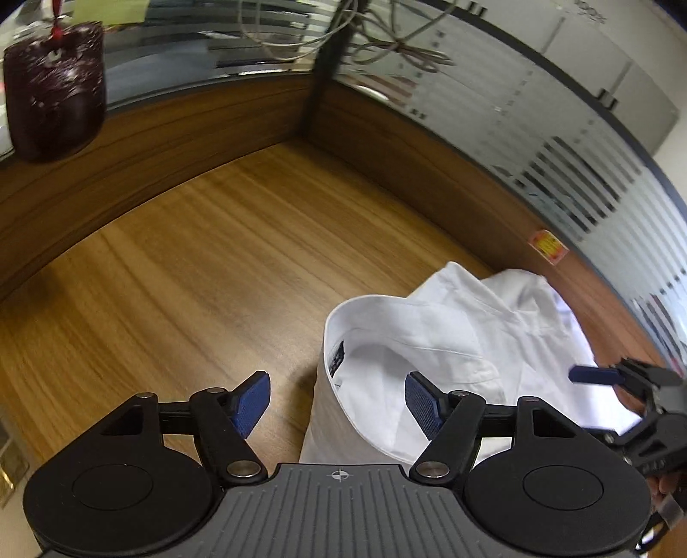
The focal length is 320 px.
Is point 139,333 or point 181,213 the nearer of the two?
point 139,333

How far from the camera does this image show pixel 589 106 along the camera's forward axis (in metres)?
0.300

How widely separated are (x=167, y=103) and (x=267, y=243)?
0.672 feet

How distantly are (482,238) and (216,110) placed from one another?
1.453 feet

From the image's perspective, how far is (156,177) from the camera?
0.321m

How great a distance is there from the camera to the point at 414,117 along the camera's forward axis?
1.446 ft

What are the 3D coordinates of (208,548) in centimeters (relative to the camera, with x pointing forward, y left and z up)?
(3.5, 2.2, -4.0)

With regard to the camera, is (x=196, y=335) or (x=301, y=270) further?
(x=301, y=270)

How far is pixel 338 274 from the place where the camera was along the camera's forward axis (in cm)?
36.1

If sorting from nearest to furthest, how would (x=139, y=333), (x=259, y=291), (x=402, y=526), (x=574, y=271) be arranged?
(x=402, y=526) < (x=139, y=333) < (x=259, y=291) < (x=574, y=271)

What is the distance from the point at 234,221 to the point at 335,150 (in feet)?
0.881

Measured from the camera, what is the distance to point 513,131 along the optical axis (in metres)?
0.385

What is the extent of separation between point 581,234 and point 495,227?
0.152 metres

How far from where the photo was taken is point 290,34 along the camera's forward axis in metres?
0.361

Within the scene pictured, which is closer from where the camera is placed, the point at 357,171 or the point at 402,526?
the point at 402,526

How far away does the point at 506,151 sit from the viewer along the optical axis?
406mm

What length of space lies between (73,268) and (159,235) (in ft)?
0.334

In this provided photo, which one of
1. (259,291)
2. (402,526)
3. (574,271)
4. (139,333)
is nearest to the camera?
(402,526)

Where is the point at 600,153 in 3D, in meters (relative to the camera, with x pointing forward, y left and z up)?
(0.330, -0.382, 0.208)

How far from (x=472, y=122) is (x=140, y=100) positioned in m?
0.442

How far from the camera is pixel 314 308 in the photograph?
0.321 meters

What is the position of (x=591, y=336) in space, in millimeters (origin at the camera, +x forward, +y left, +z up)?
(461, -457, -80)

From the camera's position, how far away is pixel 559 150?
0.364 m
